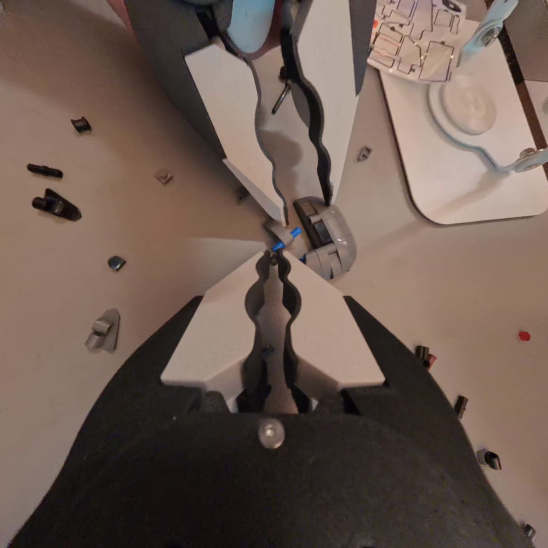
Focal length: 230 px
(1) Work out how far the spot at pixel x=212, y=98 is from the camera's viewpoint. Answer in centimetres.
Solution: From the lens, the spot at pixel x=212, y=98 is about 10.2cm away.
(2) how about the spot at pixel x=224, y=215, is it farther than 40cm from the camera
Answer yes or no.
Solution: No
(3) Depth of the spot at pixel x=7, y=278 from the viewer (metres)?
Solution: The camera is separated from the spot at pixel x=7, y=278 by 0.130m.
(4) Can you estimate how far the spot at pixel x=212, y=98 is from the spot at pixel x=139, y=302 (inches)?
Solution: distance from the spot at pixel x=139, y=302 to the spot at pixel x=212, y=98 is roughly 4.7in
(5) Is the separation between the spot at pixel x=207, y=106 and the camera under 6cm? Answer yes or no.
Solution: No
